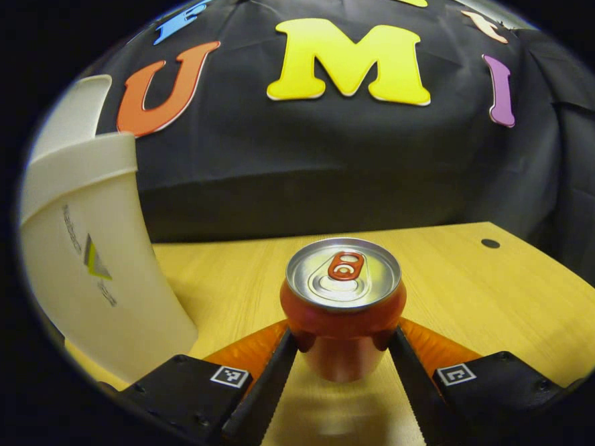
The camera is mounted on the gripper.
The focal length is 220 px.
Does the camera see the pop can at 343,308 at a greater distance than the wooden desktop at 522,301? No.
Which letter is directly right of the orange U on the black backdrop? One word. M
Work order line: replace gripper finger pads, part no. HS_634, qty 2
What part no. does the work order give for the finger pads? The part number for the finger pads is HS_634.
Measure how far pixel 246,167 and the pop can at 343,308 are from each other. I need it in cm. 41.9
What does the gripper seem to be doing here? It seems to be grasping a red drink can.
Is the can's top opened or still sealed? Still sealed
